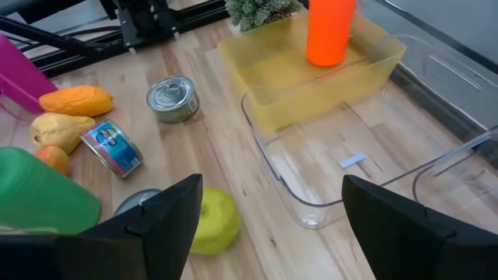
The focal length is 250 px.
Trimming the picture from its right side, which would disappear sooner: the blue-labelled can at pixel column 111, row 145 or the green fruit at pixel column 219, row 228?

The green fruit

Treating the image as a 2D array with row 0 at the bottom, is the blue-labelled can at pixel column 111, row 145 in a higher-numbered row than the green fruit at pixel column 219, row 228?

Yes

If the photo is rotated 90 degrees clockwise, which ends up farther left: the blue-labelled can at pixel column 111, row 145 or the green fruit at pixel column 219, row 228?

The green fruit

Listing them left to right as the camera sees them, which should I name first, the green fruit at pixel column 219, row 228 or the blue-labelled can at pixel column 111, row 145?

The blue-labelled can

